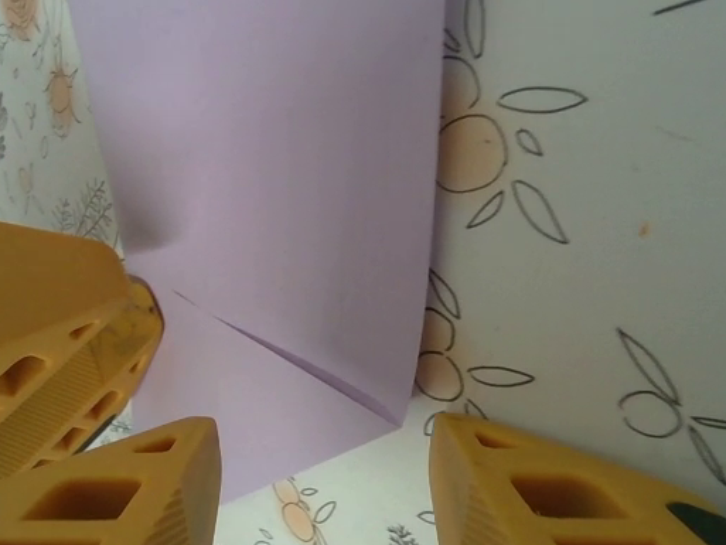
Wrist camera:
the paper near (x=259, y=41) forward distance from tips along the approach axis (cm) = 3.9
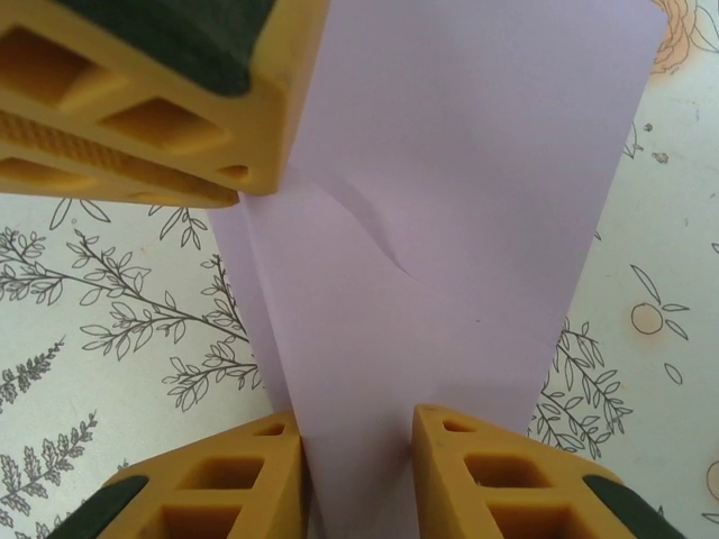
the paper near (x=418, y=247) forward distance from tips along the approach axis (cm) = 2.7
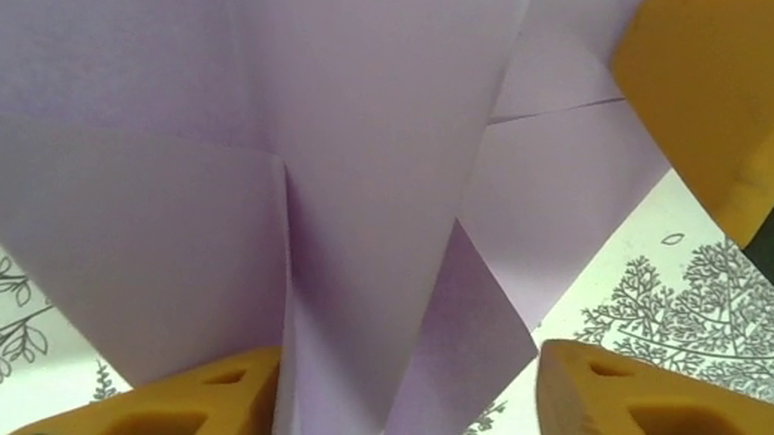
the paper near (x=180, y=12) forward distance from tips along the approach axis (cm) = 2.0
